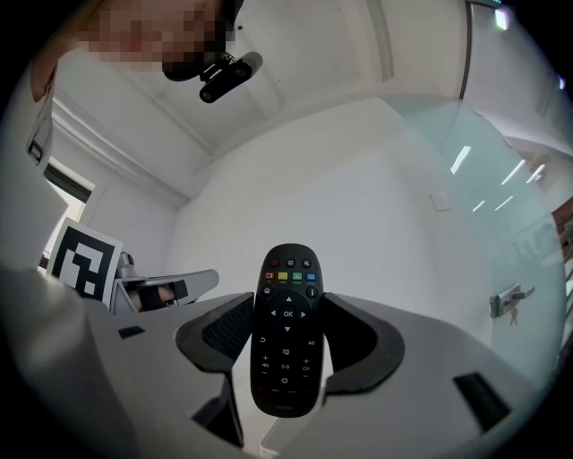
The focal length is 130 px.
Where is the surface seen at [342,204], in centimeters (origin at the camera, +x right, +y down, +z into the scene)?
(25.2, -11.0, 59.4)

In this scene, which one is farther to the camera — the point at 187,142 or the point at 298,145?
the point at 187,142

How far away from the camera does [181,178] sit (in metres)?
1.433

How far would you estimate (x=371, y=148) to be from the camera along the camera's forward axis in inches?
24.74

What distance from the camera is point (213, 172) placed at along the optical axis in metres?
1.320

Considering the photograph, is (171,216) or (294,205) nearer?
(294,205)

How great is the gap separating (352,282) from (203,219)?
3.842 feet

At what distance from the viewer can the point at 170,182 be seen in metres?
1.099

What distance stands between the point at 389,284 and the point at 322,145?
84.4 cm

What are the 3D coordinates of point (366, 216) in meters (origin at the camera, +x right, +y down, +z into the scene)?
(0.335, -0.052, 0.528)

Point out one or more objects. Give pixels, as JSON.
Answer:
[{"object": "black remote control", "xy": [286, 327]}]

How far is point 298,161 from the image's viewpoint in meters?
0.814

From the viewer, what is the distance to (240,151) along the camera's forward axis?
1.228 meters

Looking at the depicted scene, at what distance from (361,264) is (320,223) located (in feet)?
0.814

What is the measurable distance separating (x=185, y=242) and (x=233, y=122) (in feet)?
6.181

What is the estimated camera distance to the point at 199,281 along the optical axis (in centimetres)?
14.4

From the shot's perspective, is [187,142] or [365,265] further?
[187,142]

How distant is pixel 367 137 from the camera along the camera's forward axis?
0.663m
